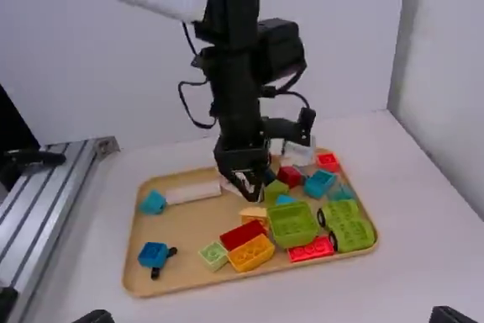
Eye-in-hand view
Before I do anything, I need to know how wide the yellow block @ (247, 256) is. I need it in meters. Use a full sentence.
A gripper closing on the yellow block @ (247, 256) needs an opening of about 0.04 m.
How much is the width of the light green block @ (213, 254), in meters? Use a full sentence.
The width of the light green block @ (213, 254) is 0.03 m.
camera to the light green block @ (213, 254) distance pls
I need it in meters. Use a full sentence.
The depth of the light green block @ (213, 254) is 0.47 m.
Let me know the depth of the yellow block @ (247, 256). I need it in meters. Use a full sentence.
The distance from the camera to the yellow block @ (247, 256) is 0.47 m.
the depth at the wooden tray @ (187, 226), in meters? Use a full sentence.
The wooden tray @ (187, 226) has a depth from the camera of 0.55 m.
